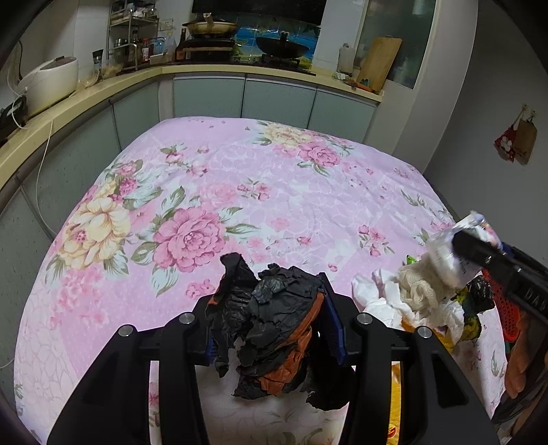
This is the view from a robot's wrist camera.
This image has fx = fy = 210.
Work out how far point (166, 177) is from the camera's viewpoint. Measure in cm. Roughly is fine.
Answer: 25cm
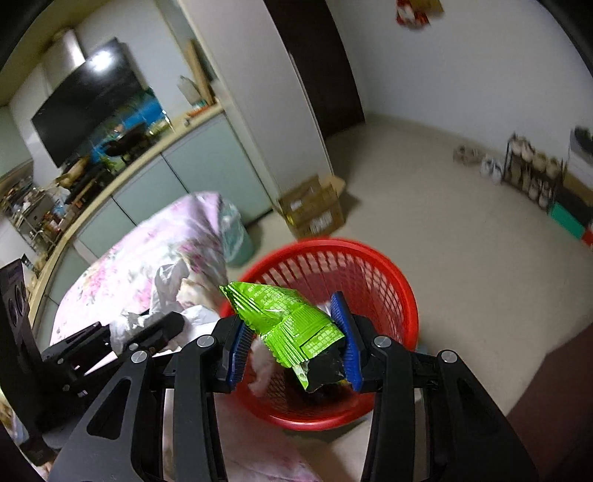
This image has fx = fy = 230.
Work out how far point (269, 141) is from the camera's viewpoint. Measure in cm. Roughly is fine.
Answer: 92cm
